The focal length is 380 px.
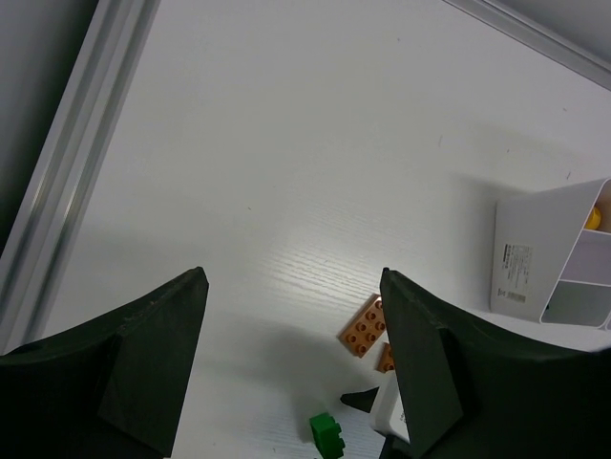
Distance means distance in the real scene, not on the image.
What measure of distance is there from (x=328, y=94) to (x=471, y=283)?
27.9 cm

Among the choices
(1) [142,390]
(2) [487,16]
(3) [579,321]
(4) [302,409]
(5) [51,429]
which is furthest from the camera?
(2) [487,16]

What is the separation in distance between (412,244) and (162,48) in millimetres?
334

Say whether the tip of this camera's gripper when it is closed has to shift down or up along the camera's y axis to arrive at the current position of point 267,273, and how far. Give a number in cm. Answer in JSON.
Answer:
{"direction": "down", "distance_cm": 2.5}

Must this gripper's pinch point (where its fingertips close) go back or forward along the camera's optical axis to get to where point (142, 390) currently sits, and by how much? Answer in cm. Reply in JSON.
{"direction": "back", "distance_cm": 5.5}

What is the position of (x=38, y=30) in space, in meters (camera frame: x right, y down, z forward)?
(-0.250, -0.185, 0.343)

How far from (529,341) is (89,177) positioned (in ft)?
1.206

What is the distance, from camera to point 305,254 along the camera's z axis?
1.289ft

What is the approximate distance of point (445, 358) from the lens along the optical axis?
0.262ft

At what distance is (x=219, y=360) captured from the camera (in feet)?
1.184

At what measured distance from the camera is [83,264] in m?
0.333

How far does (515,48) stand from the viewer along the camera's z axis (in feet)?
1.620

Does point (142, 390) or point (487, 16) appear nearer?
point (142, 390)

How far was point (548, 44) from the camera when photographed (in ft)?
1.718

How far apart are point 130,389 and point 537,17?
664 mm

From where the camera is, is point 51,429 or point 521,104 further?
point 521,104

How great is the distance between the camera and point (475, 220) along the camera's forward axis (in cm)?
45.8

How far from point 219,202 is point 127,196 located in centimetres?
8.4

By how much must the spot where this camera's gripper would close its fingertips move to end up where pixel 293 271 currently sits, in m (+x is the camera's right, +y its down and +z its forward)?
(-0.009, 0.024, 0.239)

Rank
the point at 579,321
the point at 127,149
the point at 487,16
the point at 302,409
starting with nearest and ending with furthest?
the point at 127,149
the point at 302,409
the point at 579,321
the point at 487,16

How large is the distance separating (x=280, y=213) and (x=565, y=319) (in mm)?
350

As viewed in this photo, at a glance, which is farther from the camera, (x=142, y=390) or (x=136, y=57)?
(x=136, y=57)

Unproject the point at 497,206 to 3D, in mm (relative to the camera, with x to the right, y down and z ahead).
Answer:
(237, -30, 467)

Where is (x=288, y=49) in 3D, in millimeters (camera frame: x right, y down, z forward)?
(-22, -194, 401)

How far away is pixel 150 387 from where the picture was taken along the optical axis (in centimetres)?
9.9

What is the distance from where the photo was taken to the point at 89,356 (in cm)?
7.2

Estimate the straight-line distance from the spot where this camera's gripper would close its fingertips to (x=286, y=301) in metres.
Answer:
0.241
